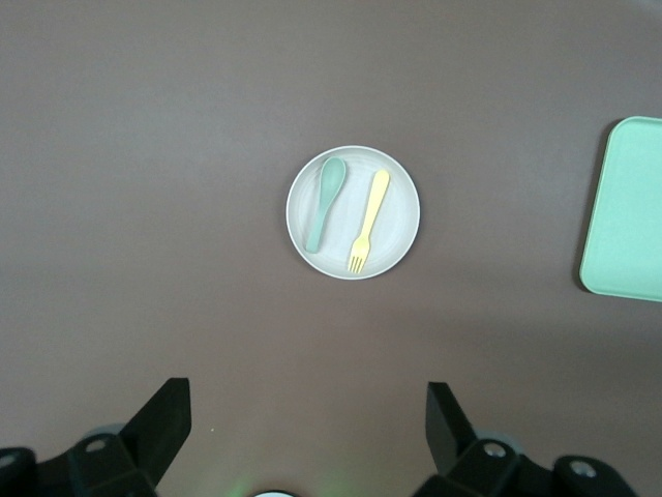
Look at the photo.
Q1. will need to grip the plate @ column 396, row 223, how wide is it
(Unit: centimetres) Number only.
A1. 20.1

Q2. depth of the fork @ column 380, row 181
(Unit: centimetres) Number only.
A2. 60.4

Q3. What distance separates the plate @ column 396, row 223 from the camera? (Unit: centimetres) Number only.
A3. 61.7

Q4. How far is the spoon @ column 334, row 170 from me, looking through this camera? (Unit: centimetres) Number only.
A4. 60.2

